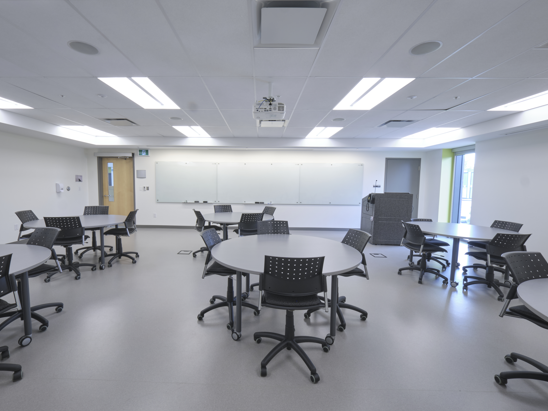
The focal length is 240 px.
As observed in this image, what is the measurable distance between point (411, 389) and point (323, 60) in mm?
3142

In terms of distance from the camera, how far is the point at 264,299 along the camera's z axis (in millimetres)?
2091

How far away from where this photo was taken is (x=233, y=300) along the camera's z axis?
2.81 meters

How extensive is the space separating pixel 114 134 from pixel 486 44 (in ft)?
25.4

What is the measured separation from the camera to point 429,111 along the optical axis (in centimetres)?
466

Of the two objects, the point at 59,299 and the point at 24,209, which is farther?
the point at 24,209

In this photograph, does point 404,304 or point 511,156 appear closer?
point 404,304

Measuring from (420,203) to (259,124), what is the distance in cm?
712

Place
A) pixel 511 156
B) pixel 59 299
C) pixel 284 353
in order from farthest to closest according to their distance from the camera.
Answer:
pixel 511 156 → pixel 59 299 → pixel 284 353

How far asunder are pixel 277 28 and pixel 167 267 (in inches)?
161

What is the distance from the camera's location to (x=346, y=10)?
1.94m

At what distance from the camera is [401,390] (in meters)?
1.98

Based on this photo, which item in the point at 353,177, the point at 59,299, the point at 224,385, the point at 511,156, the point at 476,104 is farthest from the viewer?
the point at 353,177

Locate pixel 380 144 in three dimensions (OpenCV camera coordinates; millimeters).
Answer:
(3028, -1798, 7280)

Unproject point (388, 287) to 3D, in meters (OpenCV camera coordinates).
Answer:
(1.76, 1.27, 3.98)

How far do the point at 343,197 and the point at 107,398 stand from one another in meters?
7.57

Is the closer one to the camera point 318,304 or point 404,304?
point 318,304

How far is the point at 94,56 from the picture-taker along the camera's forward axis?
250cm

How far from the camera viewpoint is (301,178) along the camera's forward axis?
26.6 feet

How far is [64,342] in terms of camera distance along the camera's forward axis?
89.7 inches

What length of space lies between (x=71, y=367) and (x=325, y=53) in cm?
375

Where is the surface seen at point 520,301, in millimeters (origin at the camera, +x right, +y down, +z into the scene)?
(1716, 667, 1846)

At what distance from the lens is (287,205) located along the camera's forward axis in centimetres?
826
